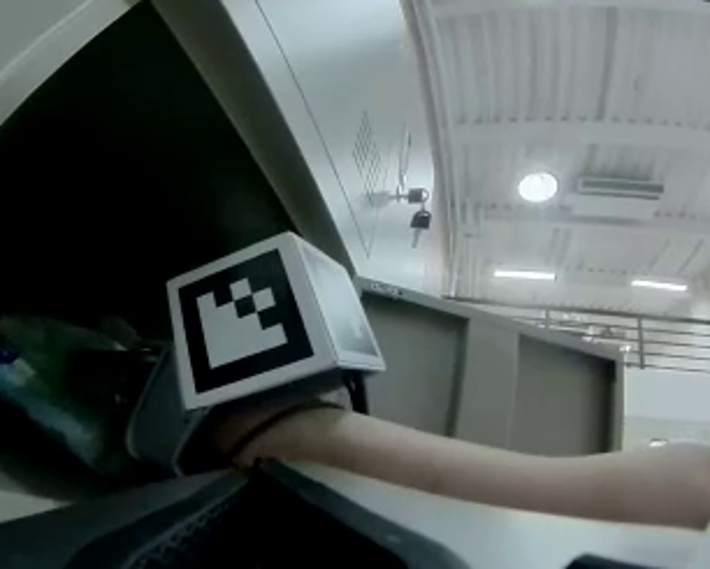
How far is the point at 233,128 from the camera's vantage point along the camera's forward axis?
0.558 feet

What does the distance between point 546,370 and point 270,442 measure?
25.7cm

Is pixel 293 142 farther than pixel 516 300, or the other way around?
pixel 516 300

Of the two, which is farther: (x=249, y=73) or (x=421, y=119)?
(x=421, y=119)

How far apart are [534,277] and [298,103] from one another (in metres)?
6.41

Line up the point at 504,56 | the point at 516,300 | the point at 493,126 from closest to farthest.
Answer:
the point at 504,56 → the point at 493,126 → the point at 516,300

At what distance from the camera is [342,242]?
0.859 ft

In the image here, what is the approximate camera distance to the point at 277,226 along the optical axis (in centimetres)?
24.4

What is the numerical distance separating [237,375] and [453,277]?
19.625 ft

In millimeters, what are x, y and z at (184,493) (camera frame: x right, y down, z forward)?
(-41, 55, 74)

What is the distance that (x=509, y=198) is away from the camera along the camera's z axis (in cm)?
519.7

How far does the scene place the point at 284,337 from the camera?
0.423ft

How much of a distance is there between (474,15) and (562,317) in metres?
4.20

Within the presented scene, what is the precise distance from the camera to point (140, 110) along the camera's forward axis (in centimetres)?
16.2

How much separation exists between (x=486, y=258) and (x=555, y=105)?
108.43 inches

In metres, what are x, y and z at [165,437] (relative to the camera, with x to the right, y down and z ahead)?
(-0.072, 0.062, 0.118)

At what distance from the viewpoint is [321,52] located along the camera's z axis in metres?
0.21

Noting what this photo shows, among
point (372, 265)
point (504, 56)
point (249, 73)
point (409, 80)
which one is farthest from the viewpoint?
point (504, 56)

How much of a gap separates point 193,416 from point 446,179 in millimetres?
5566

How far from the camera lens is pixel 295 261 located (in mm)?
142

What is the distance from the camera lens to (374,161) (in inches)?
13.09

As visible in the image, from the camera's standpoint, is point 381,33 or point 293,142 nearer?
point 293,142

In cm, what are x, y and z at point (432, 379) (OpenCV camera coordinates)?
(6.2, 7.3, 27.4)
